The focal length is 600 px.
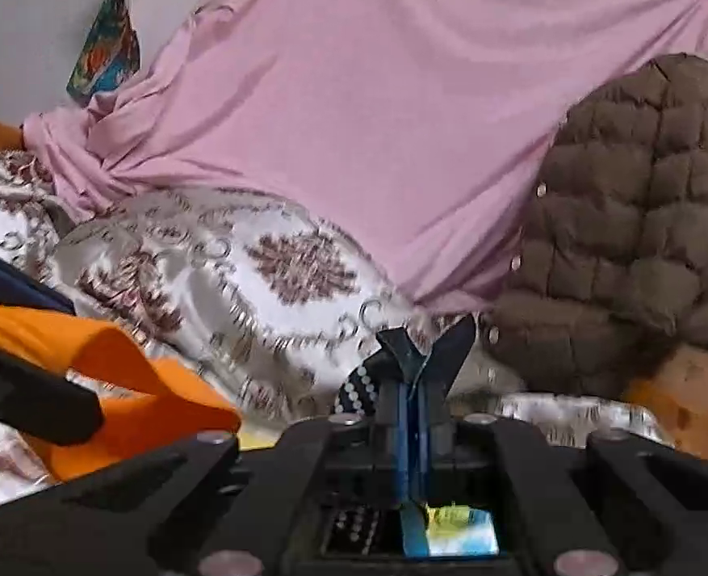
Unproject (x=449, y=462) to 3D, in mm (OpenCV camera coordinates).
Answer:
(16, 30, 101)

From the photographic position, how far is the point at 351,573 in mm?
63

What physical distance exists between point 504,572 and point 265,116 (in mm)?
1278

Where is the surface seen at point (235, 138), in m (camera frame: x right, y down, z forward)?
(-0.252, -0.310, 1.222)

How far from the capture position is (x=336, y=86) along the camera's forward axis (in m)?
1.304

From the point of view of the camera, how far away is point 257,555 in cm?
6.5

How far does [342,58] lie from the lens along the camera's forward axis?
130.9cm

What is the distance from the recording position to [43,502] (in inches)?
2.82

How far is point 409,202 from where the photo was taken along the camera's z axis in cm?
133.0

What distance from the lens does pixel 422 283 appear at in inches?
51.28

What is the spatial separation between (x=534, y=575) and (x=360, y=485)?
0.044 m

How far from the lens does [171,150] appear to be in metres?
1.163

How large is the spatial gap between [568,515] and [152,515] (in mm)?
54

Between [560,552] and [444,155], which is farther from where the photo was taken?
[444,155]

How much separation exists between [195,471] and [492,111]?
1404mm

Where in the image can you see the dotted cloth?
(361, 392)
